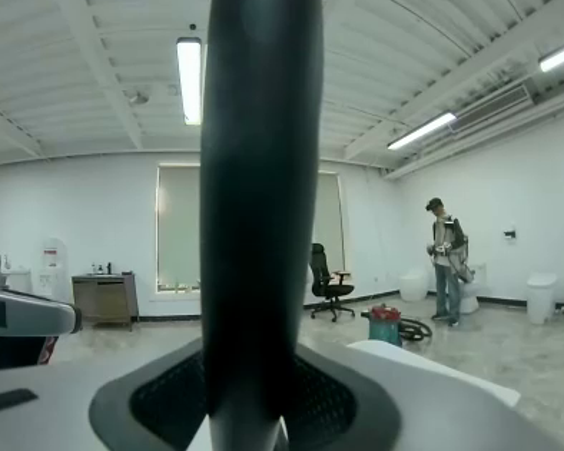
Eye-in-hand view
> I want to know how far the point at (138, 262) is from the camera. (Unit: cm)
The depth of the point at (138, 262) is 309.9 cm.
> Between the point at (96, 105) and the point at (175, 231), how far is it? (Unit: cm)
A string stretched from the point at (175, 231) to the point at (96, 105) would measure 236.2 cm.
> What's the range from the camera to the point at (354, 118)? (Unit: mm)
The estimated depth of the point at (354, 118) from the camera is 3394 mm.
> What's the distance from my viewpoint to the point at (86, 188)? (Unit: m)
The z-distance from the camera to the point at (86, 188) is 2.825 m.
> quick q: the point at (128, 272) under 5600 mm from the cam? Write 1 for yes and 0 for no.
1
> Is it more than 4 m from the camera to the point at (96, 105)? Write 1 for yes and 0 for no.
0
